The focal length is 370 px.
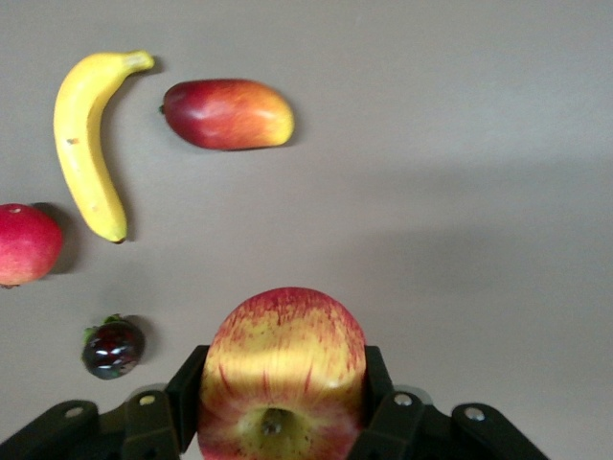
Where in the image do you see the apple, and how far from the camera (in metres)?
[282, 370], 0.117 metres

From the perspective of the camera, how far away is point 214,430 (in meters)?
0.12

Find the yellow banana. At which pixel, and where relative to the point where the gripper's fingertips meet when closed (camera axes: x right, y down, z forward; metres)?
[80, 135], offset (-0.210, -0.157, 0.190)

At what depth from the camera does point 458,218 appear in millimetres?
406

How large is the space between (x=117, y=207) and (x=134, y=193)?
2.6cm

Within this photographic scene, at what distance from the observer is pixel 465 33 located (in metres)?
0.37

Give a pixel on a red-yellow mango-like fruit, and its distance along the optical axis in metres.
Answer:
(228, 113), 0.332 metres

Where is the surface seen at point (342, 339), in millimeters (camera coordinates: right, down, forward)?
(12, 37, 130)

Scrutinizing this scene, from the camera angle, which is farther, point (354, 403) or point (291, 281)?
point (291, 281)

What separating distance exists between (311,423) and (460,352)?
372mm

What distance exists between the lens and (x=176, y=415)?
12.0 cm

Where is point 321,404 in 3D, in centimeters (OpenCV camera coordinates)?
(0.4, 5.4, 11.7)

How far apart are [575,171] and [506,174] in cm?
7.5

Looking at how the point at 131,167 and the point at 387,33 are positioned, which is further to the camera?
the point at 131,167

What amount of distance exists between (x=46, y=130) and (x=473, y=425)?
45.7cm

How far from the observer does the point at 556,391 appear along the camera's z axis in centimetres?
45.0

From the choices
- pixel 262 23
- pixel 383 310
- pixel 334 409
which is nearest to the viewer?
pixel 334 409

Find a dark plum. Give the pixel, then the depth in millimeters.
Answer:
[113,346], 383 millimeters

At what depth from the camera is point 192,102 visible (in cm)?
33.0

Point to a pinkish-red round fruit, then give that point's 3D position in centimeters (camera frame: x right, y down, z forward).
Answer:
(24, 244), at (-27.0, 1.0, 34.9)

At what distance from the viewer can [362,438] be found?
0.09 metres

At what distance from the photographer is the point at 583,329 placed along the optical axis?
17.06 inches
